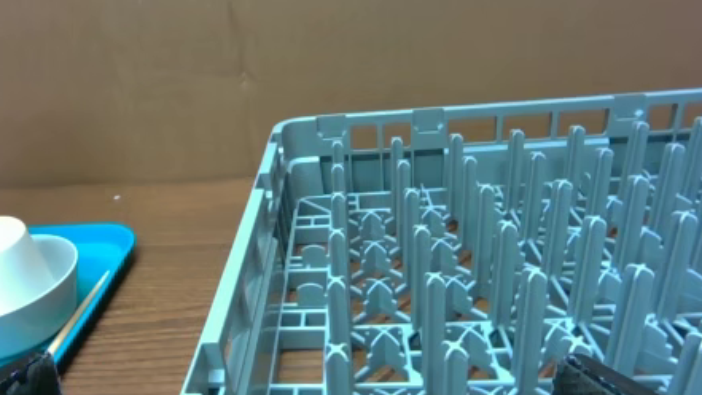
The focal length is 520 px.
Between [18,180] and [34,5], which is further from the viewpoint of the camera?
[18,180]

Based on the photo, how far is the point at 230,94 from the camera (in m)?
0.598

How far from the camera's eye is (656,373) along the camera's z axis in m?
0.316

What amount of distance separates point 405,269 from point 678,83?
394 millimetres

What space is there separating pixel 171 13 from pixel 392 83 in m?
0.260

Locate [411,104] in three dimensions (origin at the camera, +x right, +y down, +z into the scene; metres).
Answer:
(0.068, -0.107, 0.599)

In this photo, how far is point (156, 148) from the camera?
0.631 meters

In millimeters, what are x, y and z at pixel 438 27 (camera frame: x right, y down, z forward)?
(93, -182, 562)

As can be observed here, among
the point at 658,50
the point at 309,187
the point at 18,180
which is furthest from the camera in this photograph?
the point at 18,180

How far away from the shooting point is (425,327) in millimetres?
290

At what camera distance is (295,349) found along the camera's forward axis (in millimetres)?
362

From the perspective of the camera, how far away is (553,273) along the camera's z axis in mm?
398

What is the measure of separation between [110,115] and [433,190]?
15.77 inches

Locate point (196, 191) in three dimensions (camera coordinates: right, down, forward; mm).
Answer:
(-188, -7, 613)

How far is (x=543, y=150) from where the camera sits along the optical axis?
0.489m

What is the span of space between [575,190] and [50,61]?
0.589 m

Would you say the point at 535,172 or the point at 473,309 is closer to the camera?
the point at 473,309

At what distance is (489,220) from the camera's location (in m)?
0.398

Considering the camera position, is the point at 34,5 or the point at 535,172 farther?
the point at 34,5

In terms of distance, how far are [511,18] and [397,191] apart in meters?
0.241

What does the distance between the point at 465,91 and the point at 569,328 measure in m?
0.313

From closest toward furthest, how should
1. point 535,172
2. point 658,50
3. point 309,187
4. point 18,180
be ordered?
point 535,172
point 309,187
point 658,50
point 18,180

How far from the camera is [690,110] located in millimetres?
518
